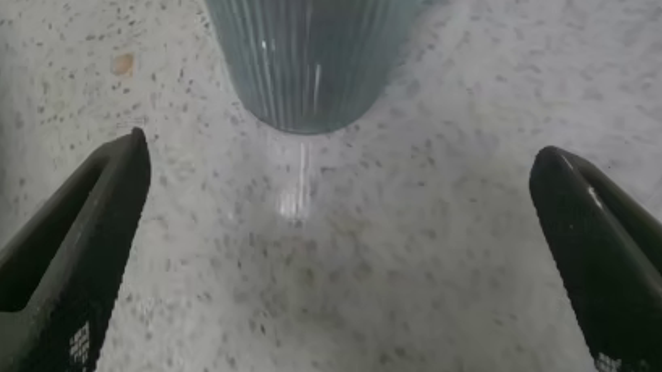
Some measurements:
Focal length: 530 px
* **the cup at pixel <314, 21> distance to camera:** 15.1 centimeters
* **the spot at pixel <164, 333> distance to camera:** 20.3 centimeters
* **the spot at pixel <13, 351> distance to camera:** 6.7 centimeters
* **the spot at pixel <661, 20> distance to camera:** 27.5 centimeters
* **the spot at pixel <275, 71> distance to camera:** 18.2 centimeters
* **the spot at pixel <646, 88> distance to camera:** 26.0 centimeters
